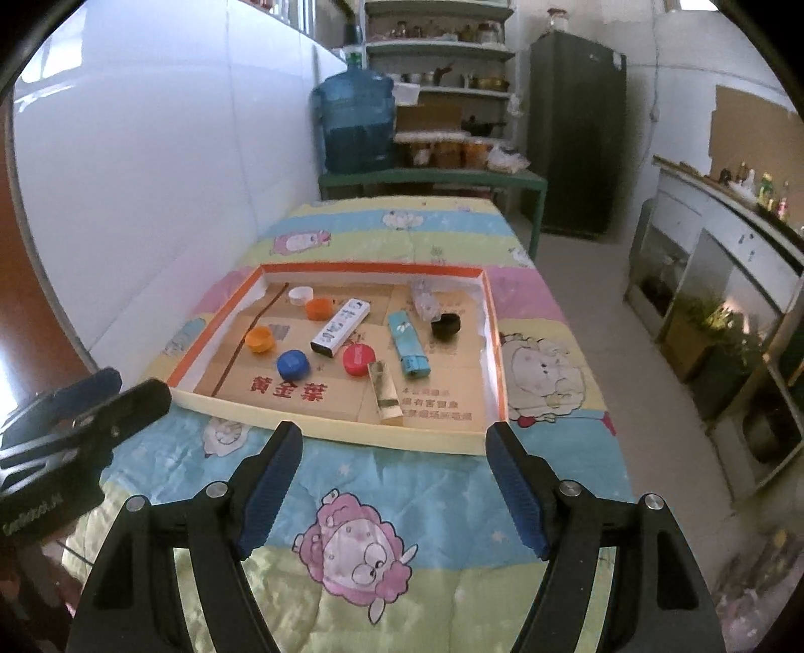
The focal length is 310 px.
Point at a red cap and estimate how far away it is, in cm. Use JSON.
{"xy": [358, 360], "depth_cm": 27.5}
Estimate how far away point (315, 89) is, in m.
0.773
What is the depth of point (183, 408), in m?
0.250
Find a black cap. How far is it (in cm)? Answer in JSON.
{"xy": [445, 327], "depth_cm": 30.2}
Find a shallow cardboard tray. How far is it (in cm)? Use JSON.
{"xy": [347, 425], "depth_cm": 20.7}
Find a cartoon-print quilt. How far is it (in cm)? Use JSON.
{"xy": [362, 543], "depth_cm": 17.1}
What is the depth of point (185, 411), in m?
0.248
